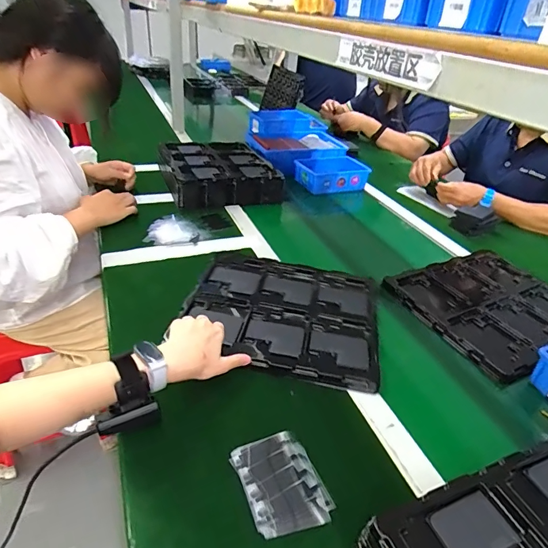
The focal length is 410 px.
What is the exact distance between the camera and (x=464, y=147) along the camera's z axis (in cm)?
143.6

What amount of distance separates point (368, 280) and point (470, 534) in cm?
48.4

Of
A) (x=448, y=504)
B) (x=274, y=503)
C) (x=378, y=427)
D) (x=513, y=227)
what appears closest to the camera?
(x=448, y=504)

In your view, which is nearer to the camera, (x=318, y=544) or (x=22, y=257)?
(x=318, y=544)

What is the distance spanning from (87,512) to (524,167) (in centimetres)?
158.5

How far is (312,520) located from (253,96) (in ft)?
7.068

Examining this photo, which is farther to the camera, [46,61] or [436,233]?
[436,233]

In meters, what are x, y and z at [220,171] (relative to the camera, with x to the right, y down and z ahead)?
(-0.142, -0.272, 1.088)

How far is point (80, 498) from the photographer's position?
112.9cm

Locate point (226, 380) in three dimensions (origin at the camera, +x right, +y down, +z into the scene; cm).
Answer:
(-6.6, 14.9, 57.1)

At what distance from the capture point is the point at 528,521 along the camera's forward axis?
37.4cm

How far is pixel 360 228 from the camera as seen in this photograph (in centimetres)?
127.3

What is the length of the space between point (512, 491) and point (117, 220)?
0.852 m

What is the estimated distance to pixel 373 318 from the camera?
0.711 meters

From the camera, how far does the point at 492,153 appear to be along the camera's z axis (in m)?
1.327

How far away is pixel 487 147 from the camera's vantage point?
135.6cm

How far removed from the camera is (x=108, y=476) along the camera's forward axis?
1.172m

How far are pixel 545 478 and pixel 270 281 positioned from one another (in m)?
0.496

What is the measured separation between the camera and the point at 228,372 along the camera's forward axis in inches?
21.70

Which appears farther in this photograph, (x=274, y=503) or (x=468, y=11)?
(x=468, y=11)

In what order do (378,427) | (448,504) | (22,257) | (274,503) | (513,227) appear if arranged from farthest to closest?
(513,227) > (22,257) > (378,427) > (274,503) > (448,504)

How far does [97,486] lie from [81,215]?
785mm

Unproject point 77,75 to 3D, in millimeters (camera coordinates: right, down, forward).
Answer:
(-397, -401, 826)
